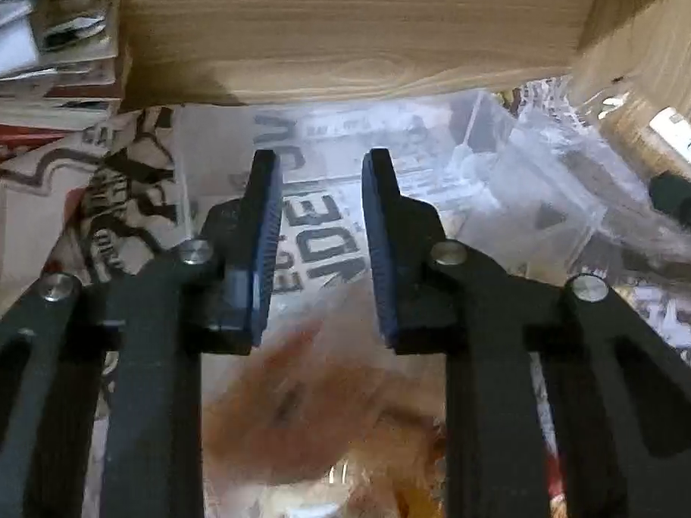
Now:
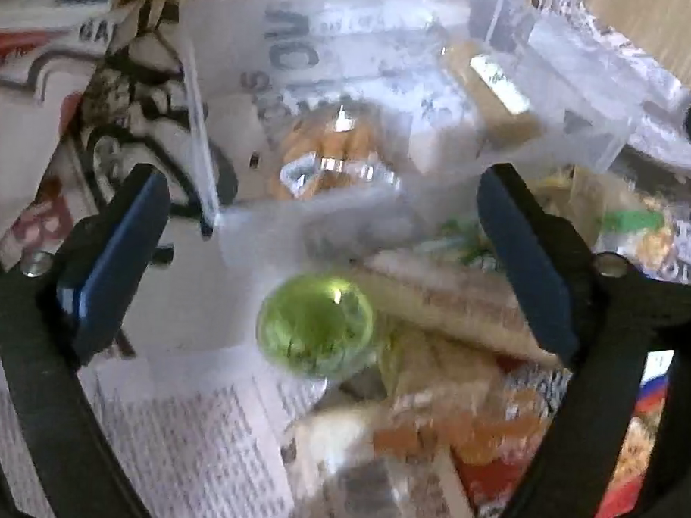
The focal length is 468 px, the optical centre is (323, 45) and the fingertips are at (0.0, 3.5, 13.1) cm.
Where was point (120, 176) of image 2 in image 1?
[115, 263]
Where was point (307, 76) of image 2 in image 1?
[293, 177]
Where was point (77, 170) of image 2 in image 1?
[78, 255]
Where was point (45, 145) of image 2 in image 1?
[50, 232]
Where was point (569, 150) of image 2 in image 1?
[540, 244]
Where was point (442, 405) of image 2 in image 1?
[391, 477]
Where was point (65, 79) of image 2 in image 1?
[69, 175]
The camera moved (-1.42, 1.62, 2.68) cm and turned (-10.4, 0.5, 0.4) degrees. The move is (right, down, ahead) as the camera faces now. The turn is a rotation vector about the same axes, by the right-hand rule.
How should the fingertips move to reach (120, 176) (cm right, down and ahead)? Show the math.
Same point in image 1: (115, 263)
Lens distortion: too large to triangulate
Depth ≈ 24.1 cm
Right of the camera ≈ -11.6 cm
Down from the camera ≈ 7.4 cm
From the fingertips = (right, down, depth) - fingertips = (-11.6, 7.4, 24.1) - (0.0, 3.5, 13.1) = (-11.6, 3.9, 11.0) cm
Between the fingers? no
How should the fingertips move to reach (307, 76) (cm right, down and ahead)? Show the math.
Same point in image 1: (293, 177)
Lens distortion: too large to triangulate
Depth ≈ 35.8 cm
Right of the camera = (x - centre x) × depth / focal length = (307 - 323) × 35.8 / 468 = -1.2 cm
Down from the camera = (y - centre y) × depth / focal length = (76 - 45) × 35.8 / 468 = 2.4 cm
From the fingertips = (right, down, depth) - fingertips = (-1.2, 2.4, 35.8) - (0.0, 3.5, 13.1) = (-1.2, -1.1, 22.7) cm
Between the fingers? no
